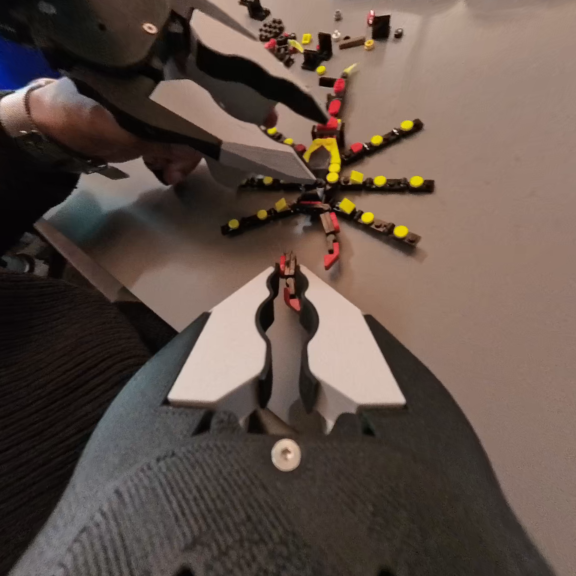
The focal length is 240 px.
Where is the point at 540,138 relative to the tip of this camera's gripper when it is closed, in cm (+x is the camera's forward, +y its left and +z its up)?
(0.9, -16.9, 8.6)

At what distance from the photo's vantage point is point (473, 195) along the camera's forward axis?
0.162 metres

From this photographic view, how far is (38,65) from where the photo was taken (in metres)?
0.281

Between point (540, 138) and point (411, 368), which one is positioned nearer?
point (411, 368)

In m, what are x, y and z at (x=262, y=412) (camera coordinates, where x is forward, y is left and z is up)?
(0.157, 0.016, -0.081)

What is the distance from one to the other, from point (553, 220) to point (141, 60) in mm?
246

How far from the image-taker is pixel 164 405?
0.063 metres

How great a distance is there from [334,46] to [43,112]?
0.262m

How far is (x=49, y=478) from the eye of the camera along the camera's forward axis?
0.115 metres

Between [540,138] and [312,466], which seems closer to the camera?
[312,466]

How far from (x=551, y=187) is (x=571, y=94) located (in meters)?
0.078

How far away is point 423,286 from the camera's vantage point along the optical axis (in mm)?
152

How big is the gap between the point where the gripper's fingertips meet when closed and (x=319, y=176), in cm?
7.5

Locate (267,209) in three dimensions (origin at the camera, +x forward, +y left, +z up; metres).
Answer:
(0.203, 0.018, 0.066)

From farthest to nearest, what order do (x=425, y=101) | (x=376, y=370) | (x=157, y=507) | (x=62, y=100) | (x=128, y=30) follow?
1. (x=425, y=101)
2. (x=62, y=100)
3. (x=128, y=30)
4. (x=376, y=370)
5. (x=157, y=507)

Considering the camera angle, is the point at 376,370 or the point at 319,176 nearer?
the point at 376,370

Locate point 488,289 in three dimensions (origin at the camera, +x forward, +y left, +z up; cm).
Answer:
(14.2, -11.8, -0.1)

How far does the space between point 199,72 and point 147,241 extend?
141mm

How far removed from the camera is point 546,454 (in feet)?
0.374

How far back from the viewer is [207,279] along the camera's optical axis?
7.73 inches

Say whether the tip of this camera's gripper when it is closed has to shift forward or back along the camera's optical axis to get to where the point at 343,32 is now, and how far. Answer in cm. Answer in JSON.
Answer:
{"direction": "forward", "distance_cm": 9.7}

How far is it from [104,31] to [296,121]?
0.488ft

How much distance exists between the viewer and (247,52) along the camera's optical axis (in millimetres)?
152

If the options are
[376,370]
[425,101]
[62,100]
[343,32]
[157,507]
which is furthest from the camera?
[343,32]

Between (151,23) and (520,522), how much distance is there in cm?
30.4

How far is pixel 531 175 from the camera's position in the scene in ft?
0.511

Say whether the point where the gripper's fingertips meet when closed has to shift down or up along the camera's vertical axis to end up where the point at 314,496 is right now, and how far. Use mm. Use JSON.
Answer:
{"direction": "down", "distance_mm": 53}
